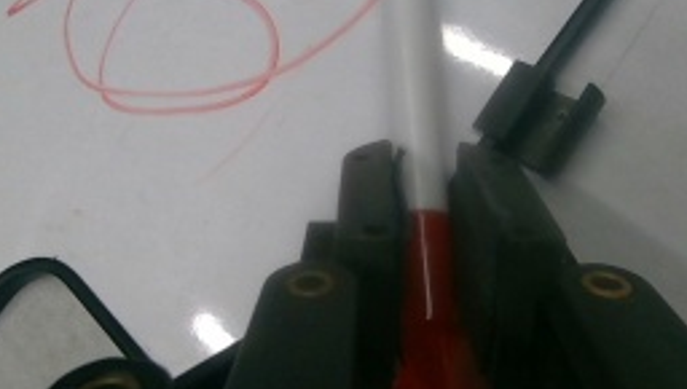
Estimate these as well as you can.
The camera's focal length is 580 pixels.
Prompt: For this image, determine the depth of the scribble at [186, 17]. (in inches)
Response: About 6.0 inches.

Prompt: Give the depth of the spot at pixel [175, 352] relative to the camera. (in inches)
Response: Depth: 4.8 inches.

Prompt: Depth check: is the spot at pixel [339, 336] in front of the small black clip at [540, 111] from the camera's point of view?
Response: Yep.

Prompt: Estimate the camera's range to the spot at pixel [524, 87]. (in inches)
Response: Depth: 4.2 inches.

Prompt: Compute the norm of the vector from the spot at pixel [634, 175] to the small black clip at [540, 111]. (in inches)
Response: I get 0.8 inches.

Prompt: What's the depth to the spot at pixel [81, 320]? (in inches)
Response: 5.5 inches or so.

